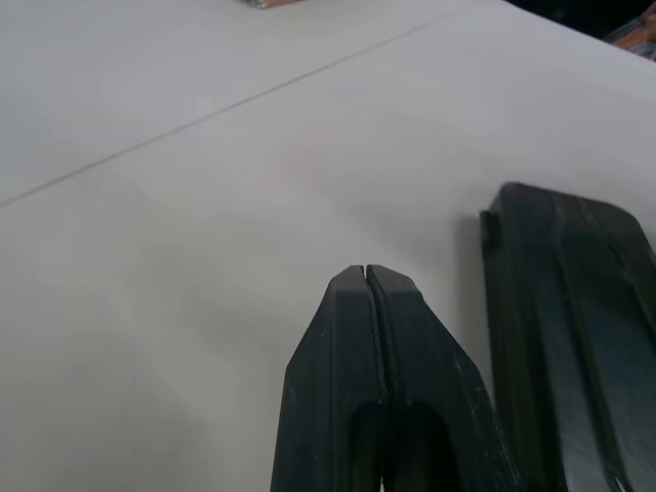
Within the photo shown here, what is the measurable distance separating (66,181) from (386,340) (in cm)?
21.0

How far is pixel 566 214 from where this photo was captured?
0.722ft

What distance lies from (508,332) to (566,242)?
0.215ft

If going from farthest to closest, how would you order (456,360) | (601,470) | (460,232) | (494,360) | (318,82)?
(318,82)
(460,232)
(494,360)
(601,470)
(456,360)

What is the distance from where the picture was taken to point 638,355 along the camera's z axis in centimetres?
16.3

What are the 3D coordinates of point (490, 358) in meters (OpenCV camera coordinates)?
(0.074, 0.049, 0.182)

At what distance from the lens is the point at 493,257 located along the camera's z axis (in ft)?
0.695

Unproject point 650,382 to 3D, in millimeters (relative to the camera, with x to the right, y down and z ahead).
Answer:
(125, 51, 154)

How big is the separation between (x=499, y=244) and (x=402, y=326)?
163 mm

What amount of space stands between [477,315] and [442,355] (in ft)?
0.472

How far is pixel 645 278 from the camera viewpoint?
0.643ft

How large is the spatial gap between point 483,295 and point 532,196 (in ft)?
0.225

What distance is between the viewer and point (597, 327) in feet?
0.555

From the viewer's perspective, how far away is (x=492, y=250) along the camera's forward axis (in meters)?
0.216

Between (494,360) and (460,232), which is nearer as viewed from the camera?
(494,360)

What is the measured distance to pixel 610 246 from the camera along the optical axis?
0.208 metres

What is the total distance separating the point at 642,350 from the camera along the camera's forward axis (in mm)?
165

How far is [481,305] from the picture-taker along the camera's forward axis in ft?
0.657

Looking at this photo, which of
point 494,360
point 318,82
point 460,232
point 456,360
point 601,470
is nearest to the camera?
point 456,360

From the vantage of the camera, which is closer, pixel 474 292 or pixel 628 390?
pixel 628 390

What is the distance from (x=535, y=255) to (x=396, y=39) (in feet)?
1.068

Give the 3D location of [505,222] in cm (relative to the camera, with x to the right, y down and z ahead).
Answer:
(9.4, -1.4, 21.2)

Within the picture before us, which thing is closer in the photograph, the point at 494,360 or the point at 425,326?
the point at 425,326
